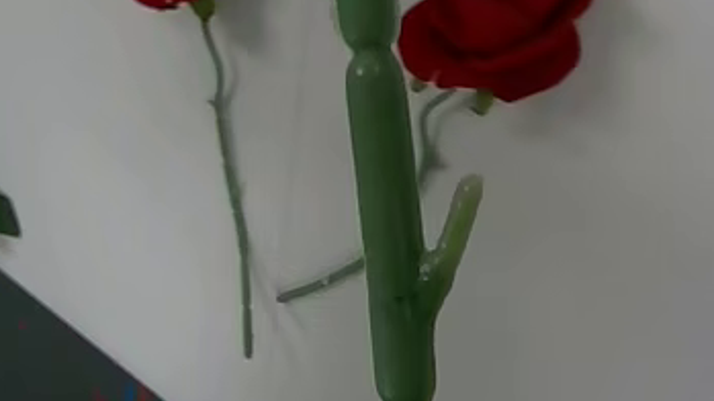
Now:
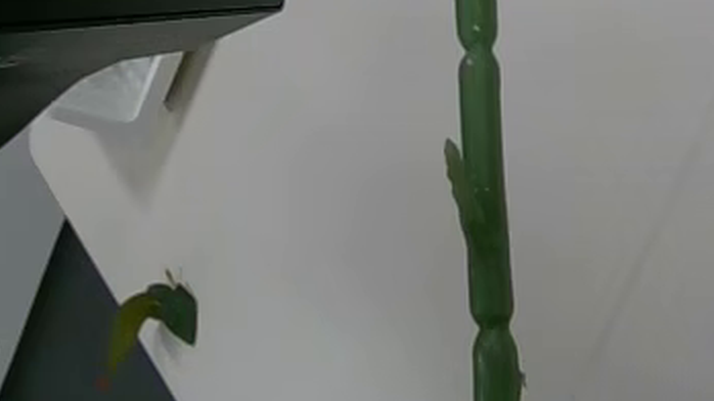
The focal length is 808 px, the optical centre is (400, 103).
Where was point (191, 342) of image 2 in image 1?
[17, 234]
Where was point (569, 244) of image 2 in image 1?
[258, 33]
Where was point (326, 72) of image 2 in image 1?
out of view
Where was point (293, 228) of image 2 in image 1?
[61, 103]
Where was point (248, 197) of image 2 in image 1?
[18, 90]
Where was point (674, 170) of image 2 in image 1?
out of view
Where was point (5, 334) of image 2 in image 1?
out of view
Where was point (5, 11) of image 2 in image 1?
out of view
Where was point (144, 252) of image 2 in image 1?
out of view
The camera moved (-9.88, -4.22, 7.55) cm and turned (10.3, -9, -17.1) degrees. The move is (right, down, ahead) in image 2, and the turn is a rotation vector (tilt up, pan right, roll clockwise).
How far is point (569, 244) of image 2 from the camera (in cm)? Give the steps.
Match in image 1: (258, 33)
Lens distortion: small
With the camera's turn undone = (258, 33) rotated by (-10.3, 9, 17.1) degrees = (390, 157)
Disparity in x = 390 - 569 = -179 px
Pixels from centre = 390 - 400 = -10 px
Depth = (focal length × move right - pixels from centre × move ahead) / disparity = (808 × (-9.88) - (-10) × 7.55) / (-179) = (-7983.04 - (-75.5)) / (-179) = -7907.54 / (-179) = 44.2 cm
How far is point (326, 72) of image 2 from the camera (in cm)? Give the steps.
Match in image 1: out of view, so can't triangulate
Depth ≈ 63.0 cm
